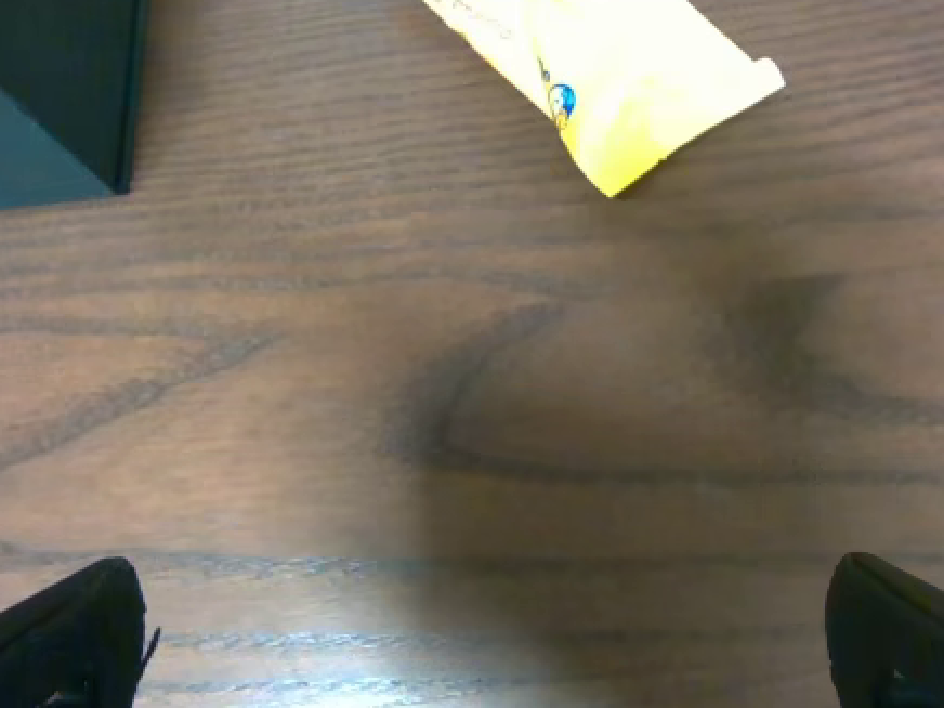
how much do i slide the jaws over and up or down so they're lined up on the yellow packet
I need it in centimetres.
You'd go 3.8 cm to the right and 6.6 cm up.
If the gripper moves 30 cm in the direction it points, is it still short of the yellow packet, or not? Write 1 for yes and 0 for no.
0
